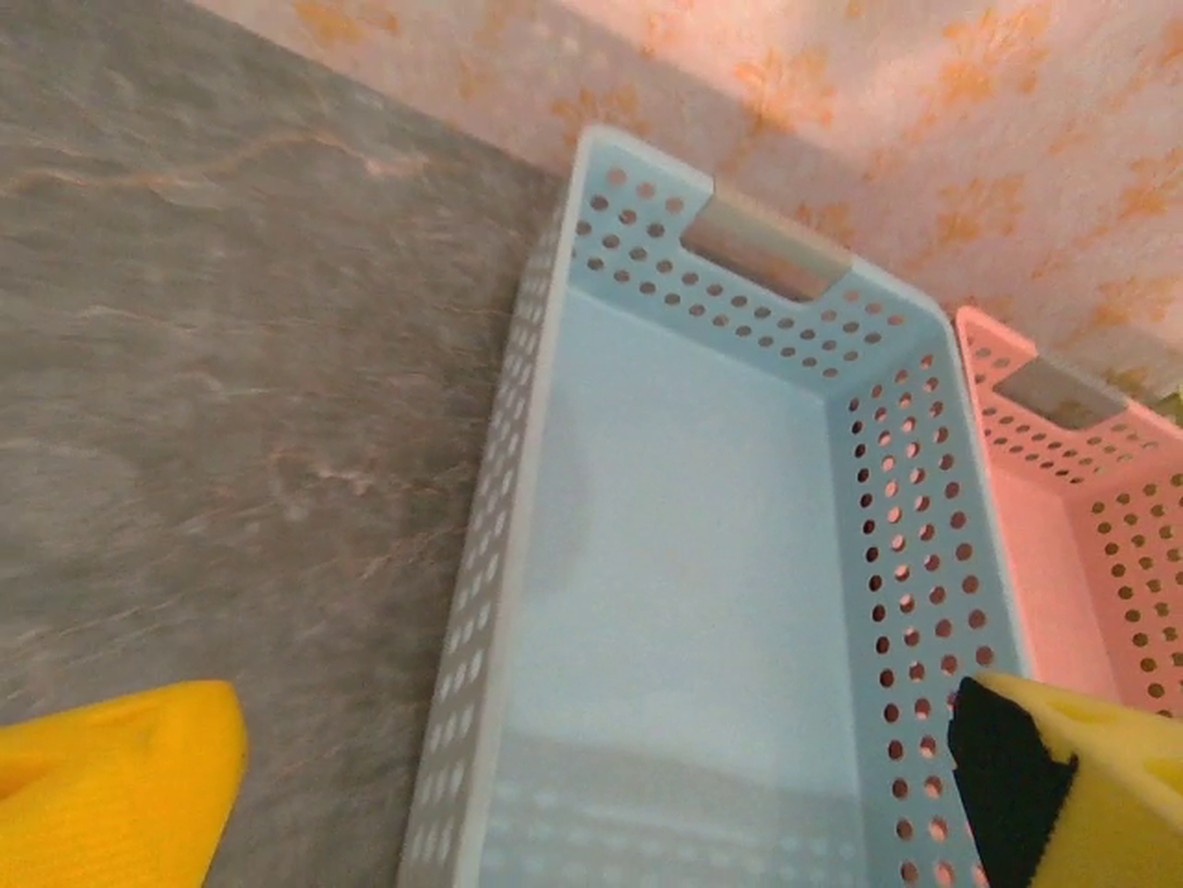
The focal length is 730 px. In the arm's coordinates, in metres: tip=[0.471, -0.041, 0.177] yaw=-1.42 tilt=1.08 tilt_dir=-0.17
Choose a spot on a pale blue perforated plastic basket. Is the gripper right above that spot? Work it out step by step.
Pale blue perforated plastic basket: at (729, 602)
Where the gripper would land: (323, 810)
Error right in the picture ~ 0.158 m
Error up in the picture ~ 0.088 m
Picture right, in the arm's axes = (cos(yaw), sin(yaw)) = (cos(-1.42), sin(-1.42)) = (0.150, -0.989)
Picture up, in the arm's axes = (-sin(yaw), cos(yaw)) = (0.989, 0.150)
Move = error right * picture right + error up * picture up = 0.158 * (0.150, -0.989) + 0.088 * (0.989, 0.150) = (0.111, -0.143) m
New position = tip + move = (0.471, -0.041) + (0.111, -0.143) = (0.582, -0.184) m
Length of the move = sqrt(0.111**2 + (-0.143)**2) = 0.181 m
Lined up (within 0.02 m)? 0.181 >= 0.02, so no
